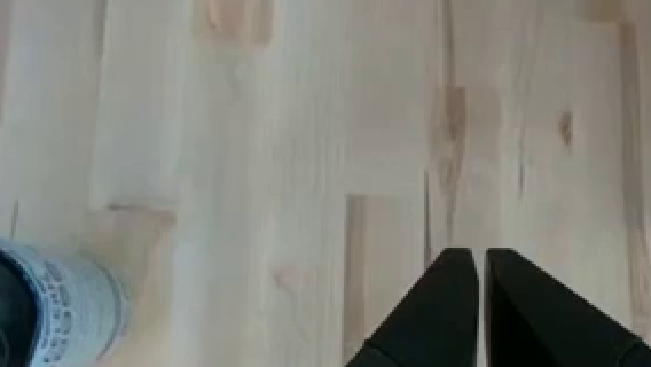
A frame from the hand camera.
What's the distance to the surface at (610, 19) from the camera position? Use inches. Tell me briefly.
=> It's 17.1 inches away.
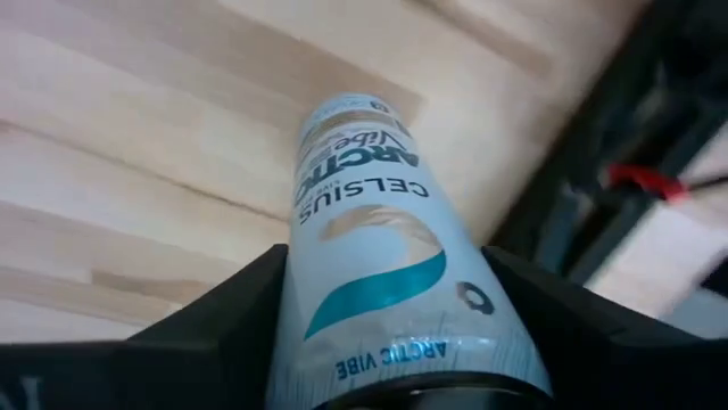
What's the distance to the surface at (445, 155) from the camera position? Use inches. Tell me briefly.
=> It's 8.2 inches away.
